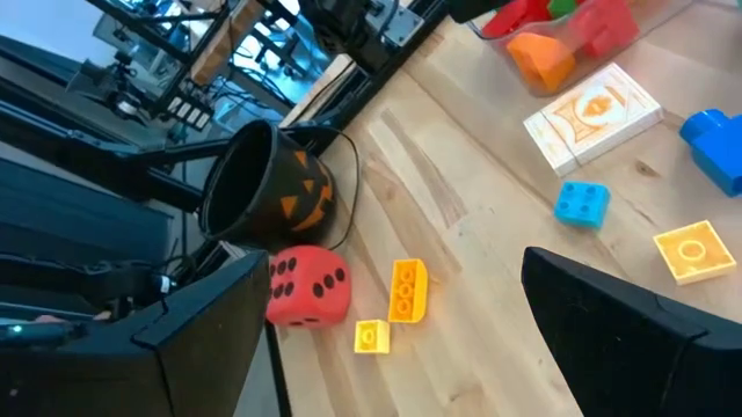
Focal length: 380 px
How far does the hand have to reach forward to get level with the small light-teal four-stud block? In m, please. Roughly 0.187 meters
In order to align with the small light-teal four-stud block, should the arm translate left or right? Right
